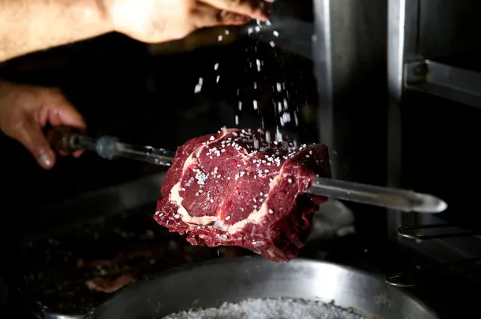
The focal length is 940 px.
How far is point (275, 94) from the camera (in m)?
1.45
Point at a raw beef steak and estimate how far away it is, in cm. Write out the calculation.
Location: (243, 192)
Endpoints: (162, 192), (324, 198)
Size in the image = sqrt((324 - 162)**2 + (198 - 192)**2) = 162 px
True size ~ 18.5 cm
Distance = focal length * true size / size in the image = 940 * 18.5 / 162 = 107.3 cm
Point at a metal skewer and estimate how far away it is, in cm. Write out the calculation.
Location: (318, 185)
Endpoints: (50, 137), (444, 209)
Size in the image = sqrt((444 - 50)**2 + (209 - 137)**2) = 401 px
True size ~ 42.2 cm
Distance = focal length * true size / size in the image = 940 * 42.2 / 401 = 98.9 cm
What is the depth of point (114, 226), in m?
1.57
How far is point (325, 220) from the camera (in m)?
1.36
